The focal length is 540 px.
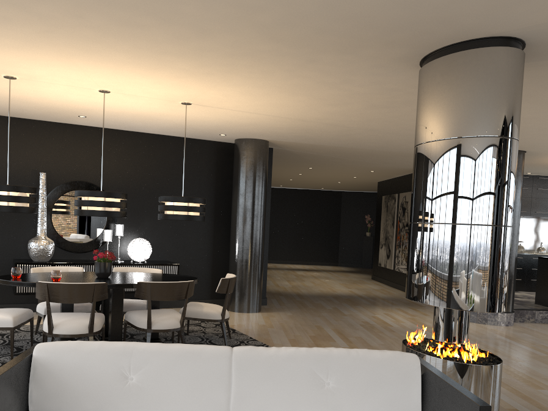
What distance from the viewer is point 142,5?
344 cm

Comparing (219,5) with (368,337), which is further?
(368,337)

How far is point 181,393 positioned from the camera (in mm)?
2528

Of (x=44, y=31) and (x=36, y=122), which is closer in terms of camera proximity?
(x=44, y=31)

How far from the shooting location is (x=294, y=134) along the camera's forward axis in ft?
26.0

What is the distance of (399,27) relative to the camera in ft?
11.9

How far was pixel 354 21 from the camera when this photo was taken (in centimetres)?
356

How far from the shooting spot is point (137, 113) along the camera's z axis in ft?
22.6

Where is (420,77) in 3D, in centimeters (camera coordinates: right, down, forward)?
(112, -97, 425)

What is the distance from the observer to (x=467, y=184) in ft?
12.3

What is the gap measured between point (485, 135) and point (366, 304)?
677 cm

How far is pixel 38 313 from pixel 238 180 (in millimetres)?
3754

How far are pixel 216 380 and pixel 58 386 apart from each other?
2.45ft

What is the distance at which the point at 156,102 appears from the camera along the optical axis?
623cm

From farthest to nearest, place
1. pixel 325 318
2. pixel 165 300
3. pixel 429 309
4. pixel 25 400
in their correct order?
pixel 429 309 → pixel 325 318 → pixel 165 300 → pixel 25 400

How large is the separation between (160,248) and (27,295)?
2.04 m

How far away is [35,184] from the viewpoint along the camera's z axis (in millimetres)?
7636

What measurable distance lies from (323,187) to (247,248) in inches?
408

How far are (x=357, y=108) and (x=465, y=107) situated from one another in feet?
7.69

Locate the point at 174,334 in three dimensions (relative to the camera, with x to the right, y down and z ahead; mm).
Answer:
(-1221, 1578, 6477)

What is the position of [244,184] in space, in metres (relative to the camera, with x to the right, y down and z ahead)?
(-0.47, -0.32, 8.47)

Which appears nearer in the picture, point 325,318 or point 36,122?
point 36,122

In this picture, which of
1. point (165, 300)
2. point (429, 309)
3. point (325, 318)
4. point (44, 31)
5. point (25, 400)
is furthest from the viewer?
point (429, 309)
